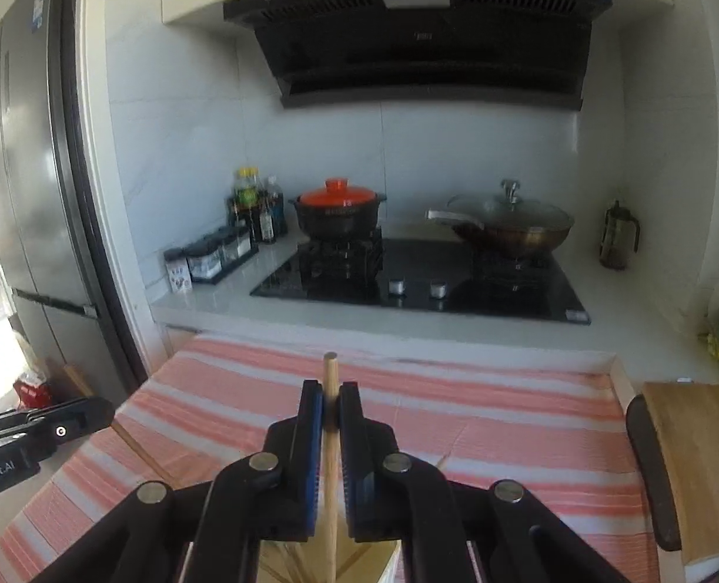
> How far away does the lidded wok at pixel [510, 226] sit from the point where this was shot?
67.9 centimetres
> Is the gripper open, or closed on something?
Closed on a wooden stick
> Find the distance between the red-lidded pot at pixel [335, 212] and the camera.
82.9 centimetres
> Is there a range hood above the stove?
Yes, a black one
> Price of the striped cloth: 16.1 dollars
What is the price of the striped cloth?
The striped cloth costs 16.1 dollars.
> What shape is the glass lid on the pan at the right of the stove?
The glass lid is round and slightly domed.
